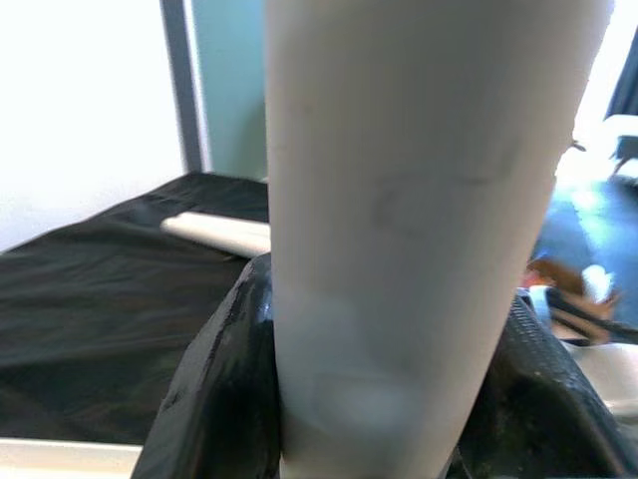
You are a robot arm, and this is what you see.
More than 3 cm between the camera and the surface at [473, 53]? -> Yep.
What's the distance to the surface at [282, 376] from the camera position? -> 6.2 cm.
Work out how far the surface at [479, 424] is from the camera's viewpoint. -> 6.3 cm.
